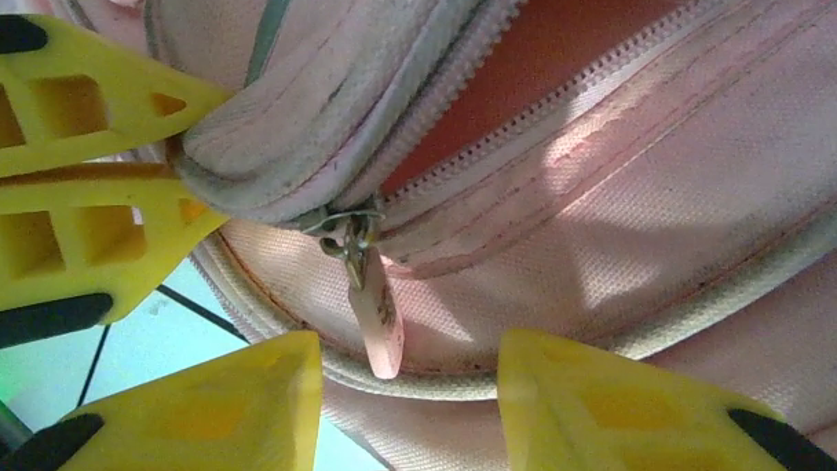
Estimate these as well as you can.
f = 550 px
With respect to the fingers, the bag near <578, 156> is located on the right.
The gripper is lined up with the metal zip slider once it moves six millimetres to the left and ten millimetres up.
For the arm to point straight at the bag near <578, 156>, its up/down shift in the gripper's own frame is thirty millimetres up.
